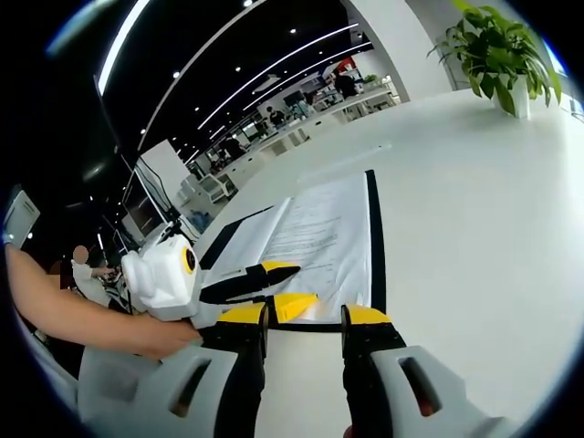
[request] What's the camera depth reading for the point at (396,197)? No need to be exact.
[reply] 267 mm
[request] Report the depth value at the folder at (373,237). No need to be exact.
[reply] 232 mm
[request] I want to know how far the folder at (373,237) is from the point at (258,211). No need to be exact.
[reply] 376 mm
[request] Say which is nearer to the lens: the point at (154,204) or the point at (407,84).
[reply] the point at (154,204)
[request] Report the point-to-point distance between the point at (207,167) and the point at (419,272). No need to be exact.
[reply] 5836 mm
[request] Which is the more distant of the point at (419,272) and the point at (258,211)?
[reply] the point at (258,211)
